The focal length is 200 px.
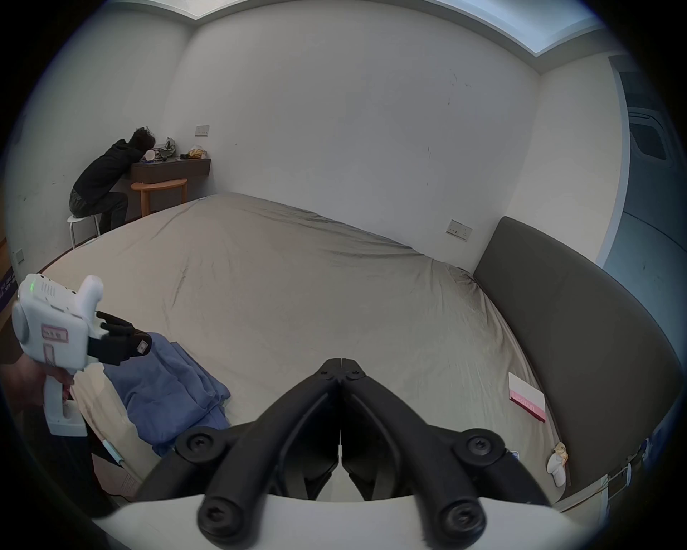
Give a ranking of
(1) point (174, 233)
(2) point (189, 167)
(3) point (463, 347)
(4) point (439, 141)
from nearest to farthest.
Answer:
(3) point (463, 347) < (1) point (174, 233) < (4) point (439, 141) < (2) point (189, 167)

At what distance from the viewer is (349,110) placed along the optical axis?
100.9 centimetres

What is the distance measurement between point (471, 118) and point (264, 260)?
1479mm

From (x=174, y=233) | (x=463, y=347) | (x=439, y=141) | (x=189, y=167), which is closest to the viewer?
(x=463, y=347)

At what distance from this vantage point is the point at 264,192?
53.38 inches

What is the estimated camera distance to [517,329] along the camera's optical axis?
0.72 m

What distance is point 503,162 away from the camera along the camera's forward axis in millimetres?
951

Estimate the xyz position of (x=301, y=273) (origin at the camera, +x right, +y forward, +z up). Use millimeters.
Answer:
(-150, 703, 7)

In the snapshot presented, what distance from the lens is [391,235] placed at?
1.35 metres

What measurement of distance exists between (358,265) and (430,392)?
0.59m

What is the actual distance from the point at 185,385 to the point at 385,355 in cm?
46.3

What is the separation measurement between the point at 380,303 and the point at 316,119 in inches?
47.81

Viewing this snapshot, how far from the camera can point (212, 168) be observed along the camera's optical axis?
1.31m

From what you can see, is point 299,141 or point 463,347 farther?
point 299,141

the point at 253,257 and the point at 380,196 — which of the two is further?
the point at 380,196

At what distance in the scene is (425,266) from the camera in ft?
3.71

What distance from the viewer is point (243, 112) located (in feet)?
3.52

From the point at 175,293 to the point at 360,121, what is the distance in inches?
51.59

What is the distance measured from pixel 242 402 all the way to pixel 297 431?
0.34 m

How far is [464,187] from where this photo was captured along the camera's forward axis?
3.613 feet

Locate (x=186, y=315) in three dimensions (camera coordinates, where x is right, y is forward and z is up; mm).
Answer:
(-387, 398, -99)

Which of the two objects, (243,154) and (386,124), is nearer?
(386,124)

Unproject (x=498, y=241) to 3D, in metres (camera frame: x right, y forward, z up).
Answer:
(1.021, 1.079, 0.221)
